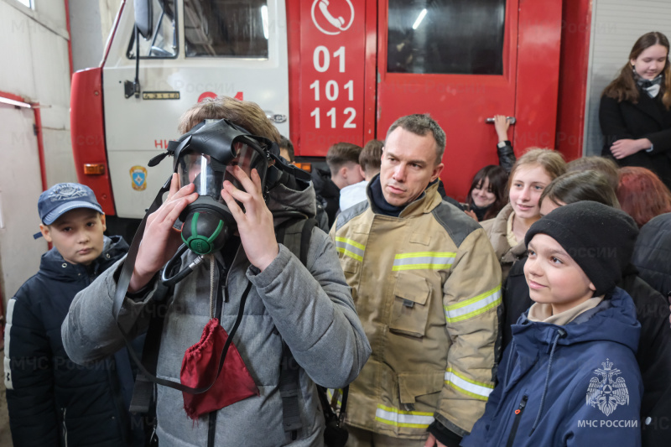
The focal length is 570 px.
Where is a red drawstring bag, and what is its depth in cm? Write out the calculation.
Pixel: (207, 371)
Endpoints: (214, 318), (215, 410)
Apparent span = sqrt((215 - 214)^2 + (410 - 318)^2) = 92 px
Real span: about 16.5 cm
Distance = focal length * real span / apparent span = 570 * 16.5 / 92 = 102.2 cm
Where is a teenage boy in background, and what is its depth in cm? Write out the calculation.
Pixel: (39, 344)
Endpoints: (65, 183), (67, 444)
Apparent span = sqrt((67 - 65)^2 + (444 - 183)^2) = 261 px
Real span: about 71.6 cm
Distance = focal length * real span / apparent span = 570 * 71.6 / 261 = 156.4 cm
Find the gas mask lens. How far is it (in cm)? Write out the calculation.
Pixel: (218, 171)
Endpoints: (179, 177), (265, 161)
Apparent span = sqrt((265 - 179)^2 + (177 - 161)^2) = 87 px
Real span: about 14.9 cm
Distance = focal length * real span / apparent span = 570 * 14.9 / 87 = 97.6 cm
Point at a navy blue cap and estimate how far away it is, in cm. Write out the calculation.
Pixel: (65, 200)
Endpoints: (37, 207), (95, 194)
Apparent span = sqrt((95 - 37)^2 + (207 - 194)^2) = 59 px
Real span: about 16.7 cm
Distance = focal length * real span / apparent span = 570 * 16.7 / 59 = 161.3 cm
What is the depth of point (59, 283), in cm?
158.6
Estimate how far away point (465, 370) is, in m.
1.38
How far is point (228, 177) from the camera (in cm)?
97.0
